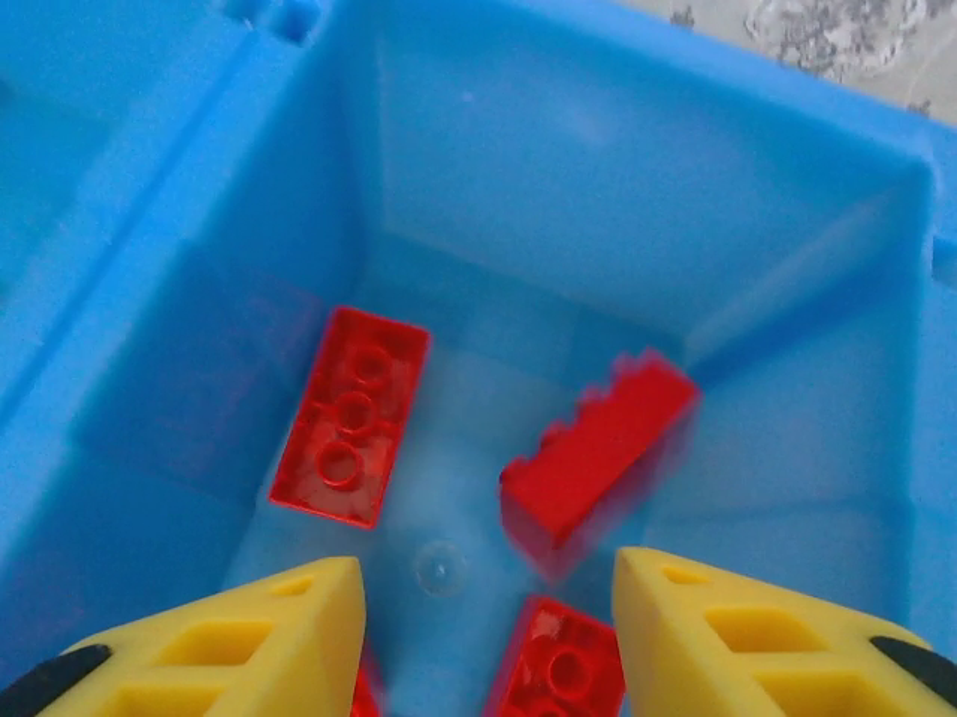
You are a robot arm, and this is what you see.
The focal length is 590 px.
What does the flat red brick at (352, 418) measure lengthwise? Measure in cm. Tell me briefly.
It's 6.4 cm long.
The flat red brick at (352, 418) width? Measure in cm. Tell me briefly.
About 3.2 cm across.
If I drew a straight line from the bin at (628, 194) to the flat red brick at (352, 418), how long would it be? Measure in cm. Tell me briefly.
Straight line: 10.5 cm.
